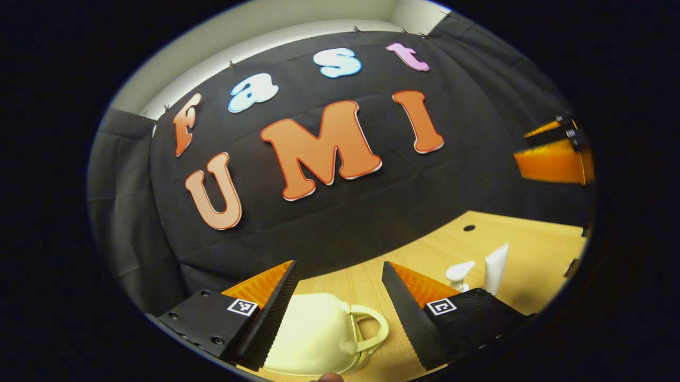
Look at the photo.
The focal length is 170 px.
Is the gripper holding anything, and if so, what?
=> It doesn't appear to be holding anything
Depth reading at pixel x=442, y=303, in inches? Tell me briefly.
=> The camera is 2.4 inches from pixel x=442, y=303.
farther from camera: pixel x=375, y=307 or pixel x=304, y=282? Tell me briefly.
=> Pixel x=304, y=282 is the farther one.
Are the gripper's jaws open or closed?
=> Open
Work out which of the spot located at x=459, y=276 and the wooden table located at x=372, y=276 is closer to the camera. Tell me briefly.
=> That's the spot located at x=459, y=276.
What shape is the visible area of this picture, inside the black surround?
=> Roughly oval
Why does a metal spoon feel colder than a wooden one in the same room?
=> Metal conducts heat away from your hand faster than wood does.
